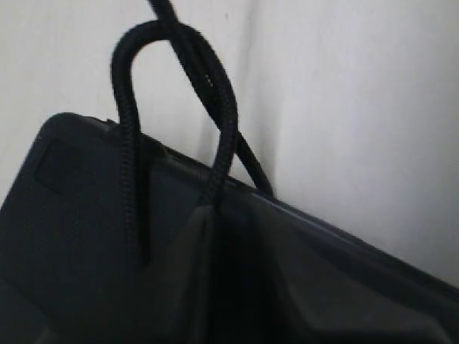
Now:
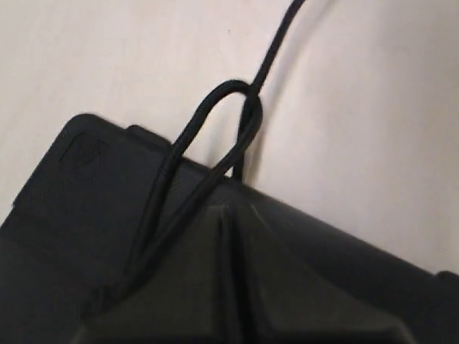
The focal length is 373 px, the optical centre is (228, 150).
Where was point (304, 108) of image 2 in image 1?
[322, 111]
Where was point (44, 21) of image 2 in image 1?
[14, 28]
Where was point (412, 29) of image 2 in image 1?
out of view
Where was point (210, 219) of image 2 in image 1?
on the gripper
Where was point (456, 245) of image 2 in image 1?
out of view
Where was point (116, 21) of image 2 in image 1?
[85, 16]
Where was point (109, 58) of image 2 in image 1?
[80, 66]
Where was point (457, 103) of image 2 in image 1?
out of view
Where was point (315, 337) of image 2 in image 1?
on the gripper
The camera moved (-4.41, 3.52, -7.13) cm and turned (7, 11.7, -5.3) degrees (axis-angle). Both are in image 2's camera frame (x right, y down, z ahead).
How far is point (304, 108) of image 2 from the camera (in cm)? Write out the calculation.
Match in image 1: (322, 111)
Lens distortion: small
Without the rotation = (322, 111) rotated by (-7, -11.7, 5.3) degrees = (245, 162)
Disparity in x = 245 - 304 = -59 px
Pixels from centre = 245 - 228 = 17 px
Depth = (focal length * move right - pixels from centre * move ahead) / disparity = (373 * (-4.41) - 17 * (-7.13)) / (-59) = (-1644.93 - (-121.21)) / (-59) = -1523.72 / (-59) = 25.8 cm
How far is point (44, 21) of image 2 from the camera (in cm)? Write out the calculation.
Match in image 1: (14, 28)
Lens distortion: small
Without the rotation = (14, 28) rotated by (-7, -11.7, 5.3) degrees = (-79, 38)
Disparity in x = -79 - 44 = -123 px
Pixels from centre = -79 - 228 = -307 px
Depth = (focal length * move right - pixels from centre * move ahead) / disparity = (373 * (-4.41) - (-307) * (-7.13)) / (-123) = (-1644.93 - 2188.91) / (-123) = -3833.84 / (-123) = 31.2 cm
